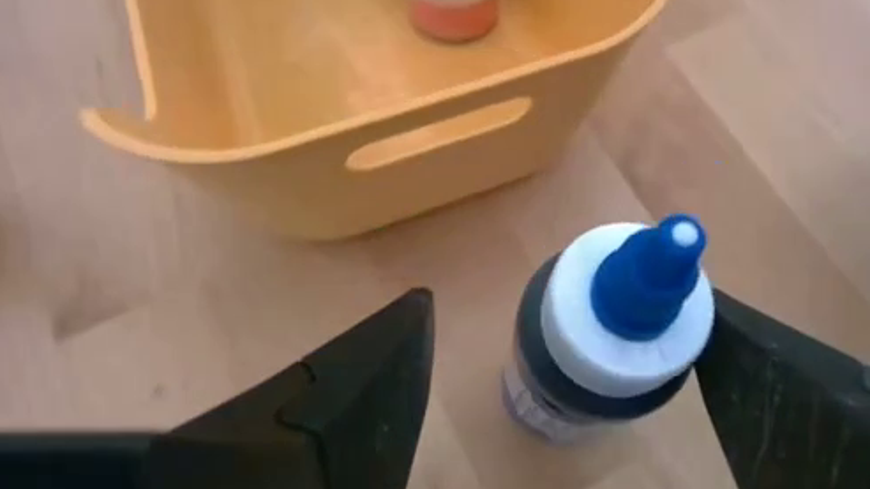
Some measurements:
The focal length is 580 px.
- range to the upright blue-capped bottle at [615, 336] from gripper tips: 23 mm
